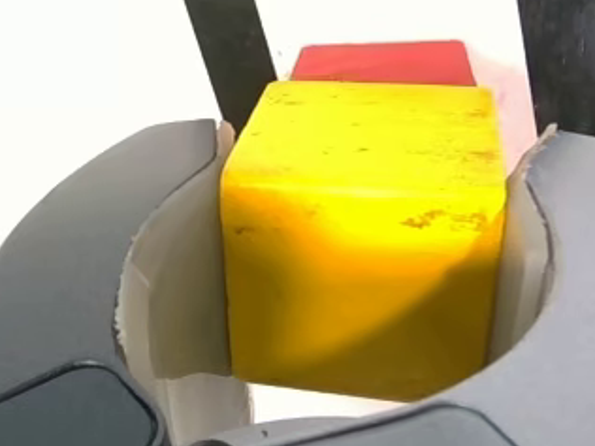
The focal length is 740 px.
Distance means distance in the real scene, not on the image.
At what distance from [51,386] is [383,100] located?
73 mm

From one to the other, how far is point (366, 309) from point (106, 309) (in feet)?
0.138

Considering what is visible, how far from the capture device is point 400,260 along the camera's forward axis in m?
0.103

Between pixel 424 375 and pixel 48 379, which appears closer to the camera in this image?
pixel 48 379

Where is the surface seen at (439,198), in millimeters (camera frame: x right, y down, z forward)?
(18, -3, 98)

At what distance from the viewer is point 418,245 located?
10.1 centimetres

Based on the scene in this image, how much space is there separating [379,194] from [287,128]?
0.072ft

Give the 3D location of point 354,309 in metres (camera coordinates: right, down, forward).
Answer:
(0.008, 0.012, 0.108)

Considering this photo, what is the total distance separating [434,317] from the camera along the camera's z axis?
10.6 centimetres

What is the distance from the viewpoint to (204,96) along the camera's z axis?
0.198 meters

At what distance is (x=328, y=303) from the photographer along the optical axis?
4.27 inches

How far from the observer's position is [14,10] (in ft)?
0.630

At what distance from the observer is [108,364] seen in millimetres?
73

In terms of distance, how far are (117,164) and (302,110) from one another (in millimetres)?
32

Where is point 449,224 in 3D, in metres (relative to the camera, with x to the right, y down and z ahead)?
(0.020, 0.000, 0.099)

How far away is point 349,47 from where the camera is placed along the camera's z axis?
184 mm

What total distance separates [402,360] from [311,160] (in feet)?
0.106

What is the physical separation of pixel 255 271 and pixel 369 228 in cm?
1.9

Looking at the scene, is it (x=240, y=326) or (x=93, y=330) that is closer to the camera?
(x=93, y=330)

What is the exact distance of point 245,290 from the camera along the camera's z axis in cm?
11.1
